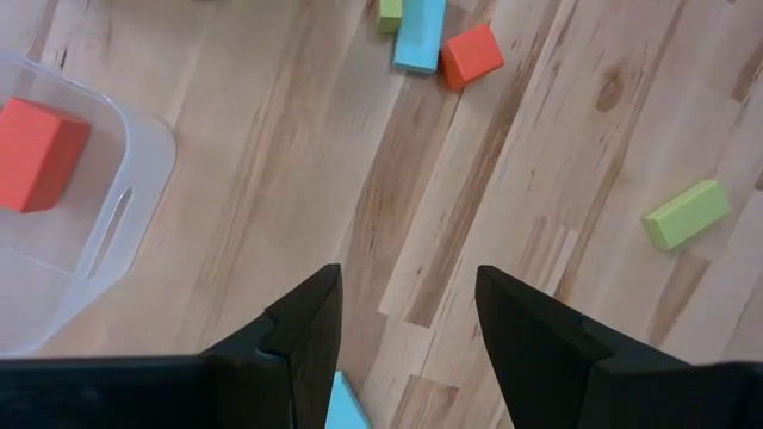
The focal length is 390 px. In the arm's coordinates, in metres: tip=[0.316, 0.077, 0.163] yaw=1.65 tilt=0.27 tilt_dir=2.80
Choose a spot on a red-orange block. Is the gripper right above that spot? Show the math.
Red-orange block: at (38, 153)
Where the gripper would land: (371, 220)
Gap right in the picture ≈ -0.195 m
Gap up in the picture ≈ 0.045 m
Picture right, in the arm's axes = (cos(yaw), sin(yaw)) = (cos(1.65), sin(1.65)) = (-0.079, 0.997)
Picture up, in the arm's axes = (-sin(yaw), cos(yaw)) = (-0.997, -0.079)
Move = gap right * picture right + gap up * picture up = -0.195 * (-0.079, 0.997) + 0.045 * (-0.997, -0.079) = (-0.029, -0.198) m
New position = tip + move = (0.316, 0.077) + (-0.029, -0.198) = (0.287, -0.121) m
Length of the move = sqrt((-0.029)^2 + (-0.198)^2) = 0.200 m
Lined up (within 0.02 m)? 0.200 >= 0.02, so no
